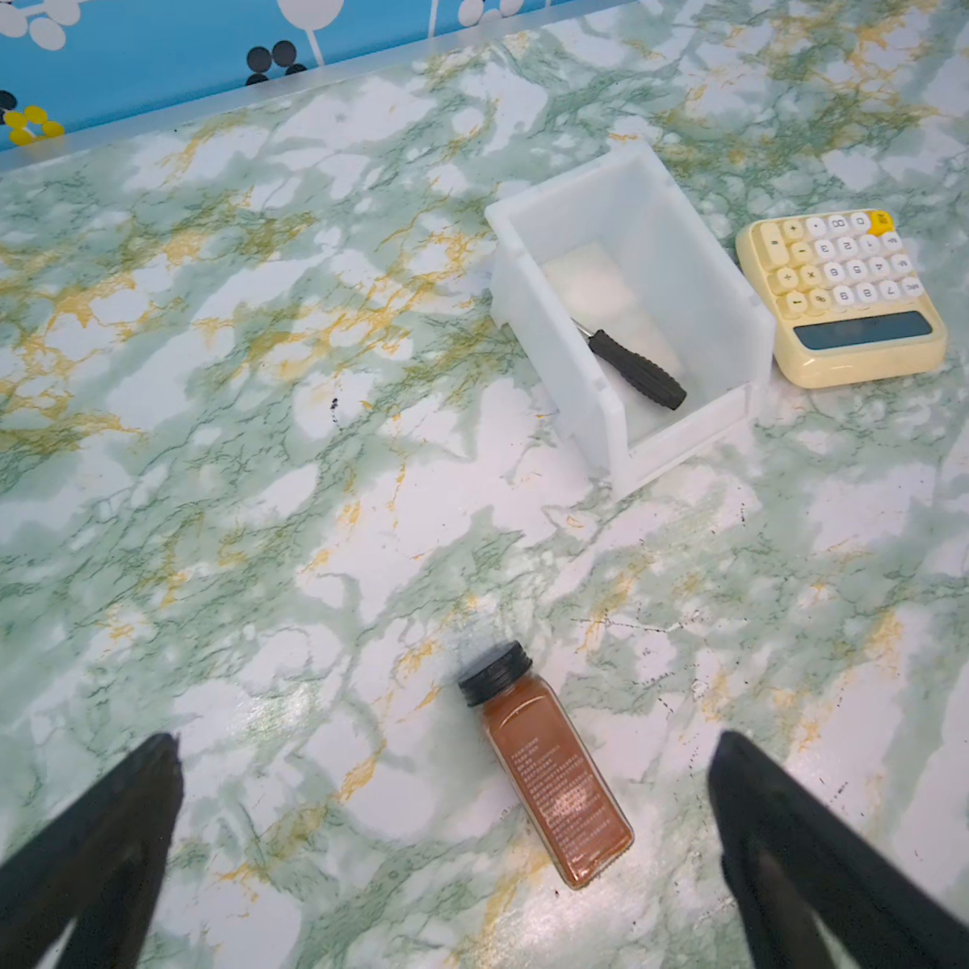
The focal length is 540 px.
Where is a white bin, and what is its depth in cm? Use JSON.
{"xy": [610, 253], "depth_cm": 41.6}
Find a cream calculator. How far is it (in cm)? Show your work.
Pixel: (831, 274)
Edge pixels: (812, 215), (874, 379)
Span in pixels = √((874 − 812)² + (379 − 215)²) = 175 px
True span ≈ 12.3 cm
Distance from the camera = focal length × true span / span in pixels = 540 × 12.3 / 175 = 38.0 cm
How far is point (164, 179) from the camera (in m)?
0.411
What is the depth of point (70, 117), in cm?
42.9
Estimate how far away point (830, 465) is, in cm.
38.2
